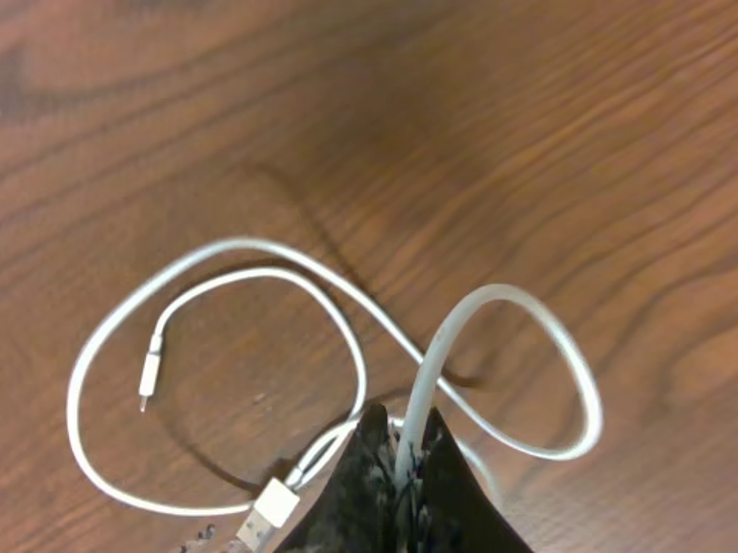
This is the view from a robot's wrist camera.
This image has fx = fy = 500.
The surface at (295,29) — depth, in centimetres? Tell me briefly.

From the viewpoint of this photo, the surface at (295,29) is 22.0 cm away.

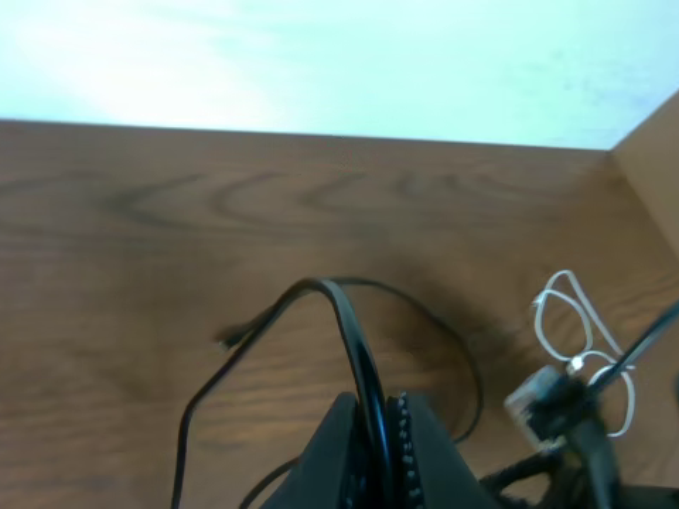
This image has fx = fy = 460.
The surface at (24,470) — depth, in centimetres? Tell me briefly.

From the viewpoint of this photo, the surface at (24,470) is 34.1 cm away.

